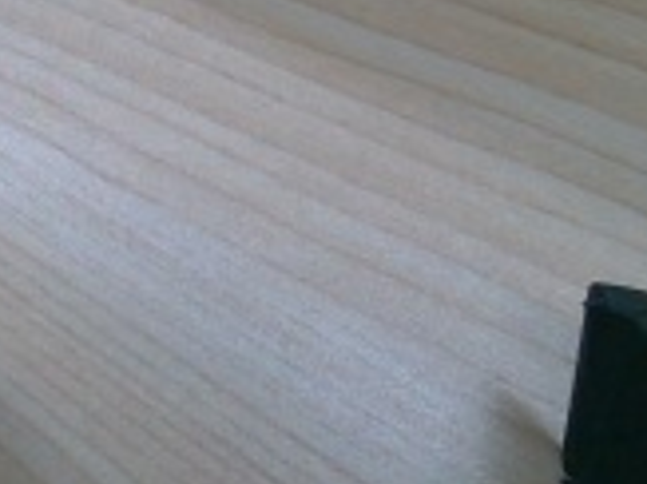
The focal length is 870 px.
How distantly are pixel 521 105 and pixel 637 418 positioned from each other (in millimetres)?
65

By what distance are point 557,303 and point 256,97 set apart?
0.051 meters

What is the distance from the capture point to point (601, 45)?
5.81 inches

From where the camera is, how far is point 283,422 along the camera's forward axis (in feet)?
0.348

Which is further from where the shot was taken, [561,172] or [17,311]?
[561,172]

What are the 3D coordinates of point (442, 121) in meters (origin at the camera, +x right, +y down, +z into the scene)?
(0.017, -0.018, 0.135)

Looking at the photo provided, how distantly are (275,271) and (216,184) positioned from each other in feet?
0.052

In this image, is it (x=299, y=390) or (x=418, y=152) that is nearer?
(x=299, y=390)

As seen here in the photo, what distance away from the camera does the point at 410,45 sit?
142 mm

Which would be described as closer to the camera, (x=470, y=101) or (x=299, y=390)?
(x=299, y=390)

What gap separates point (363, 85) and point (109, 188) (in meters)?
0.043

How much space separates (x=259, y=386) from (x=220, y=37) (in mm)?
58

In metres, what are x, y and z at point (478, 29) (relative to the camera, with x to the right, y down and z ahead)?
(0.024, -0.034, 0.145)

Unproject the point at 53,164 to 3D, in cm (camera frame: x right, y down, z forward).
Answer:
(-3.8, -1.1, 11.9)

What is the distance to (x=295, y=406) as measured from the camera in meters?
0.107

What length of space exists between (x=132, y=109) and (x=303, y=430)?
54 mm

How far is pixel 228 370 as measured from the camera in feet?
0.355

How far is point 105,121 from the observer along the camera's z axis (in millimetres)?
124

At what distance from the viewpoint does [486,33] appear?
0.477ft

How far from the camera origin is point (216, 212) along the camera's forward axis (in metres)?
0.120

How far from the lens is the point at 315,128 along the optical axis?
0.130 metres
